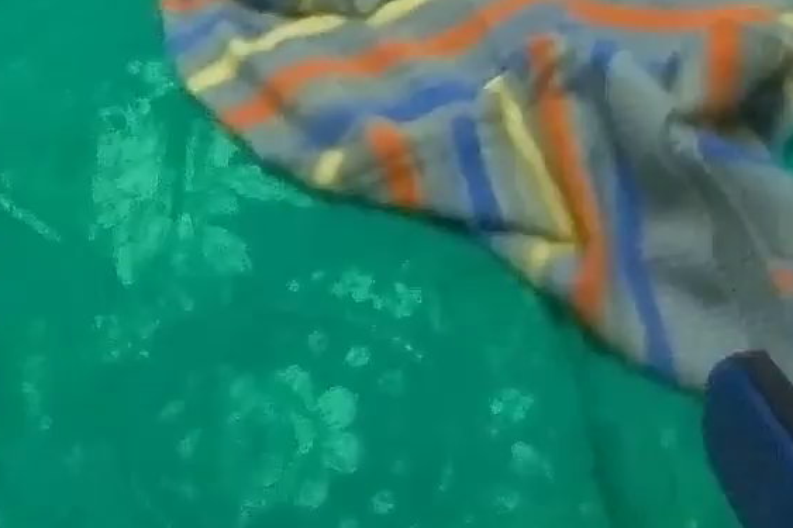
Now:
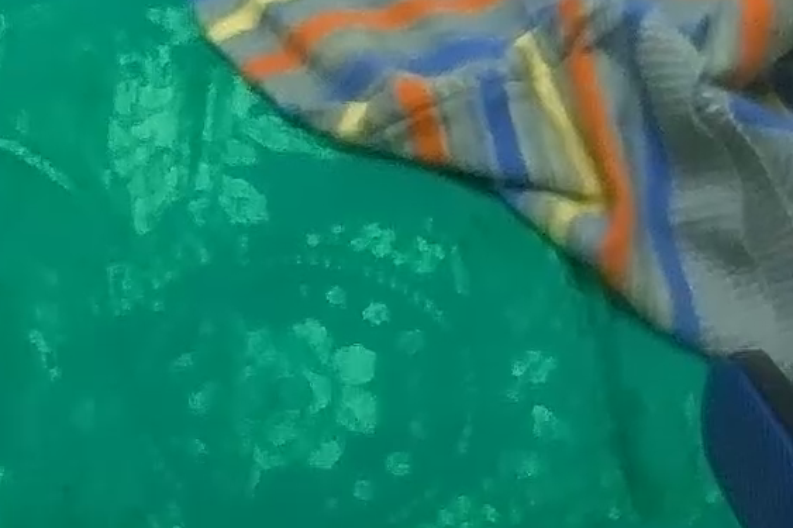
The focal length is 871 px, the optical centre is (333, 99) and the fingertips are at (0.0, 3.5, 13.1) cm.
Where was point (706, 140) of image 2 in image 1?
[675, 179]
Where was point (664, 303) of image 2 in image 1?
[638, 338]
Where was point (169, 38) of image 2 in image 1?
[150, 90]
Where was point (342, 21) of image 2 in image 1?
[318, 70]
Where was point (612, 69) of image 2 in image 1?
[582, 111]
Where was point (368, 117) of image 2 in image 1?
[344, 165]
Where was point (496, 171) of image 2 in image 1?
[471, 213]
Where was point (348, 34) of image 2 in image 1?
[324, 83]
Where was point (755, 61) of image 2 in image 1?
[723, 97]
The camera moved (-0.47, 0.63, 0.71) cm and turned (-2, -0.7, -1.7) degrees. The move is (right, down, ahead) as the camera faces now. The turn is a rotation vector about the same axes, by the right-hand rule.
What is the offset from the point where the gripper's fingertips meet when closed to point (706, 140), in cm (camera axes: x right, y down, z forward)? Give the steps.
Same point in image 1: (675, 179)
Lens distortion: too large to triangulate
Depth by eye ~ 24.9 cm
Right of the camera ~ 11.4 cm
Down from the camera ~ 1.3 cm
Offset = (right, down, depth) - fingertips = (11.4, 1.3, 24.9) - (0.0, 3.5, 13.1) = (11.4, -2.2, 11.8) cm
Would the fingertips close on that exact spot? no
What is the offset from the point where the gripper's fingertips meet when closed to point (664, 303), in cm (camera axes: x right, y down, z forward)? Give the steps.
Same point in image 1: (638, 338)
Lens distortion: large, but it has little effect on this depth
Without the rotation = (638, 338) rotated by (2, 0.7, 1.7) degrees = (640, 316)
Shift in x = 640 - 664 = -24 px
Pixels from centre = 640 - 333 = 307 px
Depth = (focal length * move right - pixels from centre * move ahead) / shift = (871 * (-0.47) - 307 * 0.71) / (-24) = (-409.37 - 217.97) / (-24) = -627.34 / (-24) = 26.1 cm
Right of the camera ~ 10.7 cm
Down from the camera ~ 6.6 cm
Offset = (right, down, depth) - fingertips = (10.7, 6.6, 26.1) - (0.0, 3.5, 13.1) = (10.7, 3.1, 13.0) cm
Would the fingertips close on that exact spot? no
